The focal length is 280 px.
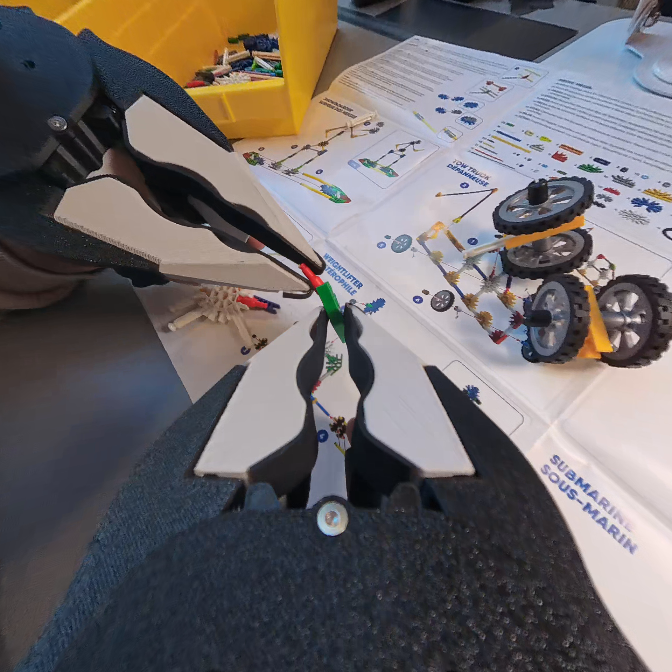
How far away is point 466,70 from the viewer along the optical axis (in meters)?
0.301

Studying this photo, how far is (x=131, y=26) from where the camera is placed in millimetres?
308

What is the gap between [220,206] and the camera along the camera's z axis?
0.415ft

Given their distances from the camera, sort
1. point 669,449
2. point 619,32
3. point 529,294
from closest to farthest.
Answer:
point 669,449
point 529,294
point 619,32

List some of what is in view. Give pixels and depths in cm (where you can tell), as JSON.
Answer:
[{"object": "instruction sheet", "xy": [418, 174], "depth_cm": 24.2}, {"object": "yellow bin", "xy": [291, 54], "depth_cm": 24.5}, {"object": "wheeled model", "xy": [567, 269]}, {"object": "green connector", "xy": [333, 309], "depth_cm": 13.6}, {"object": "red rod", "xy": [310, 275], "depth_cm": 13.6}]

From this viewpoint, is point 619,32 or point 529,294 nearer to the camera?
point 529,294

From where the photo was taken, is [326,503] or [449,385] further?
[449,385]

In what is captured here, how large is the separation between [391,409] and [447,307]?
12.5 centimetres

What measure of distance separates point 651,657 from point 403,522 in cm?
14.5

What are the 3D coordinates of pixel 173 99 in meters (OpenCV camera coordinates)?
(-0.070, -0.102, 0.121)

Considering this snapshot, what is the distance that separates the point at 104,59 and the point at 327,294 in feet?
0.437

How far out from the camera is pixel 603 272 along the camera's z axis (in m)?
0.177

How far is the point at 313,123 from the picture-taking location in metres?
0.304

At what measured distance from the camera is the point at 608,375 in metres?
0.149

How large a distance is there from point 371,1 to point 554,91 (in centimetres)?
35.5

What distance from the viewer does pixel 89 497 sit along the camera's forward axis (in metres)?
0.162

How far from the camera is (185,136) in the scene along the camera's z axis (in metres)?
0.121

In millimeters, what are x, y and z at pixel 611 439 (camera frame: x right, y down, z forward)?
(133, 50, 137)
